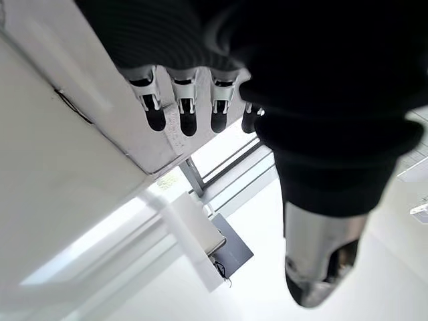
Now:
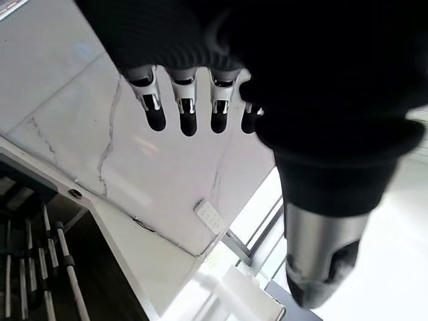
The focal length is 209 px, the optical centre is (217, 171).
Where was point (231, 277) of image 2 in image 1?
[182, 203]
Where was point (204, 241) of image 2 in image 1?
[162, 159]
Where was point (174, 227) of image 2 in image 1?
[125, 128]
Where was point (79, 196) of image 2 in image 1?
out of view
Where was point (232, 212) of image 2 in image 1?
[202, 135]
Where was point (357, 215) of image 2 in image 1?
on the gripper
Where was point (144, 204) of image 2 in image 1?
[80, 75]
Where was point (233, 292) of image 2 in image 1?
[181, 218]
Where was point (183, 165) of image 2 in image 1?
hidden
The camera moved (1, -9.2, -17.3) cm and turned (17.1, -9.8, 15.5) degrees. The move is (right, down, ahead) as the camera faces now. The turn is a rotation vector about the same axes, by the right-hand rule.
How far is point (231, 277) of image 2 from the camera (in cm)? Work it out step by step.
In image 1: (182, 203)
Lens distortion: small
Corrected for the turn = (182, 203) rotated by (-17.1, 9.8, -15.5) degrees = (236, 275)
Disparity in x = 236 - 231 = 5 px, too small to triangulate
Depth by eye: about 106.8 cm
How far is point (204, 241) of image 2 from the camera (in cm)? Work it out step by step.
In image 1: (162, 159)
Lens distortion: small
Corrected for the turn = (162, 159) rotated by (-17.1, 9.8, -15.5) degrees = (205, 232)
Disparity in y = 232 - 241 = -9 px, too small to triangulate
Depth by eye: about 98.4 cm
